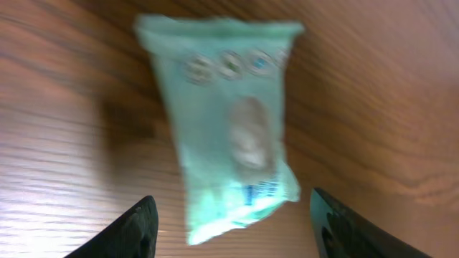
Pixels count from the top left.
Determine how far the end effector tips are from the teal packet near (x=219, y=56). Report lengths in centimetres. ~7.8 cm.
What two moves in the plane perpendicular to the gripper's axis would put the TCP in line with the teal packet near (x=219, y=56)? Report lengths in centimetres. Left: 0.5 cm, up: 5.4 cm.
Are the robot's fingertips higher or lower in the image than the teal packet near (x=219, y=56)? Lower.
